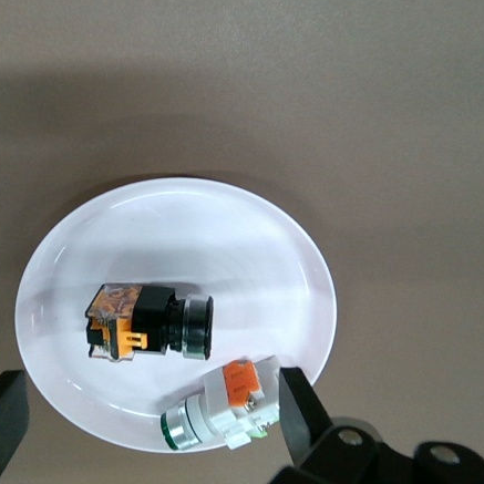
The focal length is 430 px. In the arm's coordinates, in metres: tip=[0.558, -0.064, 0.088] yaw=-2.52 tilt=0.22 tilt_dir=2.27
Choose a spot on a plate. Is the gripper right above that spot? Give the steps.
Plate: at (178, 229)
Spot straight below the gripper: (157, 270)
Error right in the image ≈ 0.012 m
Error up in the image ≈ 0.026 m
Image right, in the arm's axes = (cos(yaw), sin(yaw)) = (cos(-2.52), sin(-2.52)) = (-0.813, -0.582)
Image up, in the arm's axes = (-sin(yaw), cos(yaw)) = (0.582, -0.813)
Move = error right · image right + error up · image up = 0.012 · (-0.813, -0.582) + 0.026 · (0.582, -0.813) = (0.005, -0.028) m
Goal = tip + move = (0.558, -0.064) + (0.005, -0.028) = (0.563, -0.092) m
Distance to move = √(0.005² + (-0.028)²) = 0.028 m
Lined up (within 0.02 m)? 0.028 ≥ 0.02, so no
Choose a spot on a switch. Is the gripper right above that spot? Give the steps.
Switch: at (145, 323)
Spot straight below the gripper: (157, 270)
Error right in the image ≈ -0.006 m
Error up in the image ≈ -0.013 m
Image right, in the arm's axes = (cos(yaw), sin(yaw)) = (cos(-2.52), sin(-2.52)) = (-0.813, -0.582)
Image up, in the arm's axes = (-sin(yaw), cos(yaw)) = (0.582, -0.813)
Move = error right · image right + error up · image up = -0.006 · (-0.813, -0.582) + (-0.013) · (0.582, -0.813) = (-0.003, 0.014) m
Goal = tip + move = (0.558, -0.064) + (-0.003, 0.014) = (0.555, -0.050) m
Distance to move = √((-0.003)² + 0.014²) = 0.014 m
Lined up (within 0.02 m)? 0.014 < 0.02, so yes
